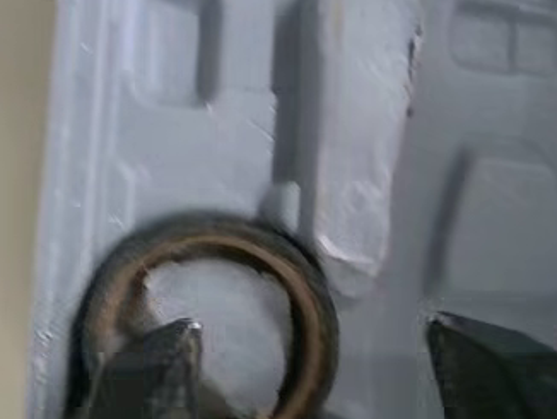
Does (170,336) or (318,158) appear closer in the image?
(170,336)

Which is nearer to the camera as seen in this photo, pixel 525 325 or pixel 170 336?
pixel 170 336

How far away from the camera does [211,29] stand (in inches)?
4.72

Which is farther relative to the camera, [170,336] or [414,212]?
[414,212]

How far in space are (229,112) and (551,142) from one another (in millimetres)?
63

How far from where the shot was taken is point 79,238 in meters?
0.104

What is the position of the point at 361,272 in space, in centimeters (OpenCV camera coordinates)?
(1.4, 1.1, 11.4)

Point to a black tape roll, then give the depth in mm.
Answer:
(221, 363), 109 mm

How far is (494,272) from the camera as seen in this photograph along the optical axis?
0.126 m

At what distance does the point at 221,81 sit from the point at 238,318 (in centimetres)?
4.1

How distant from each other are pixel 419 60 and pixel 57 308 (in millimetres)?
80

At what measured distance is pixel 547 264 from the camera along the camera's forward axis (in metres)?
0.129

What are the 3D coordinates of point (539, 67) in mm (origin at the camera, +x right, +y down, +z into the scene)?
(51, -28, 135)

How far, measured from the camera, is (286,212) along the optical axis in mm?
115

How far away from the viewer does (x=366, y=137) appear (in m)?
0.116

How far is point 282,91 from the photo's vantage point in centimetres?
12.1

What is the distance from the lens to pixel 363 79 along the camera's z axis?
118 millimetres

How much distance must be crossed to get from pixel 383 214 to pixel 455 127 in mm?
27
